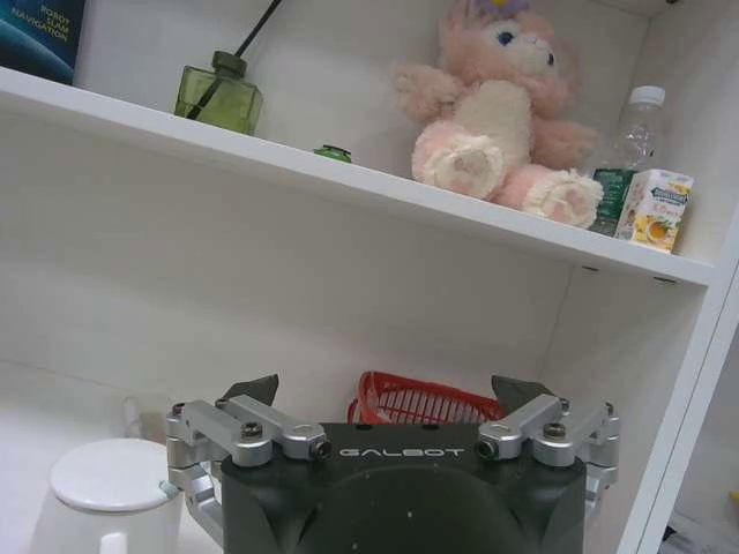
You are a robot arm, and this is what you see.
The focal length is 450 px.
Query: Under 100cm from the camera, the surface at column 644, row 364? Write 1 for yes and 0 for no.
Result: 1
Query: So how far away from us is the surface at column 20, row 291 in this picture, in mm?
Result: 600
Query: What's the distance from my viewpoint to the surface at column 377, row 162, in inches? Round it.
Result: 24
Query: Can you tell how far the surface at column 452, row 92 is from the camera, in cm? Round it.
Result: 50
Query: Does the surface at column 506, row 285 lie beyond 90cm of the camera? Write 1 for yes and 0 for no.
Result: 0
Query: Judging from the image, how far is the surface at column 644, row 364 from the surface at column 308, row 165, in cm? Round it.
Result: 38
